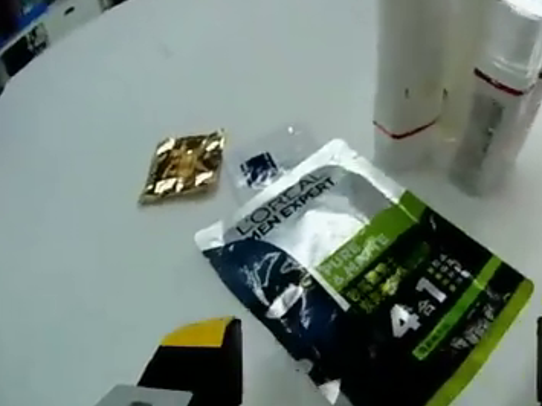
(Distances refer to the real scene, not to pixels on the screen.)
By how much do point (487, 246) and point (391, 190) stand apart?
0.068 metres

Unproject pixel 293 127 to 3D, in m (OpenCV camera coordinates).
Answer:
(0.016, -0.056, 0.239)

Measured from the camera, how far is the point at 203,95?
293 millimetres

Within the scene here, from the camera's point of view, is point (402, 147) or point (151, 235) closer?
point (402, 147)

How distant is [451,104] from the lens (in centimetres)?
16.2

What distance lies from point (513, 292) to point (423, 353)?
61 mm

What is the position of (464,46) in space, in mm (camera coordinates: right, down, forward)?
(103, -89, 142)

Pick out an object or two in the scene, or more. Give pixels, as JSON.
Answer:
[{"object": "white worktop", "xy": [72, 266]}]

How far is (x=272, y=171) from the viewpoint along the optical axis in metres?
0.216

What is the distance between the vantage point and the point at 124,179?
0.246 metres

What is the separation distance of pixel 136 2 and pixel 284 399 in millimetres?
868

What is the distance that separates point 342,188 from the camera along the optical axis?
19.4 cm

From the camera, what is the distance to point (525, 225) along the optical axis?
0.493 ft

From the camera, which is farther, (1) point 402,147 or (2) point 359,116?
(2) point 359,116

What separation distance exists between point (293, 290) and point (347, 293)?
0.027 metres

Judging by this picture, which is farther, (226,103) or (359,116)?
(226,103)

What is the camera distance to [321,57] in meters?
0.298

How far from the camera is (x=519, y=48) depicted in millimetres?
94
